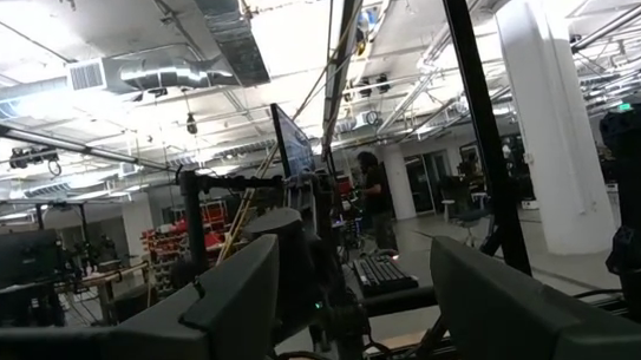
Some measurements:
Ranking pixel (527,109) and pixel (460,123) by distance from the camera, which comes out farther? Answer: pixel (460,123)
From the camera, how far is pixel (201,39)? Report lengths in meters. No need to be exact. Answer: 3.7 metres
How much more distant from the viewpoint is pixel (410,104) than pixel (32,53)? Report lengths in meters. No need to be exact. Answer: 2.3 metres
